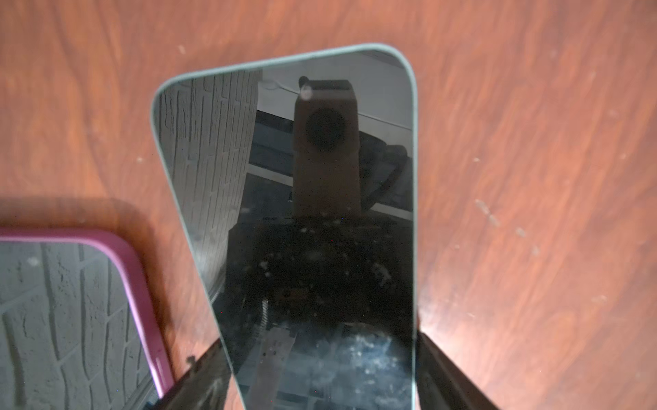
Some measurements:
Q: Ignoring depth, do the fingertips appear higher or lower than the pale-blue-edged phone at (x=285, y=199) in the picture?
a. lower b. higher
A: a. lower
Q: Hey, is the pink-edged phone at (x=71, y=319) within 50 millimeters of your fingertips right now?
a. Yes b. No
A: b. No
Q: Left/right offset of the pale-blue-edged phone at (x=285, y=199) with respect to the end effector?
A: 13 millimeters left.
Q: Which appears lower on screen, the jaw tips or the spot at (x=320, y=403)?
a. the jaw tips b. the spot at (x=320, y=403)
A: b. the spot at (x=320, y=403)
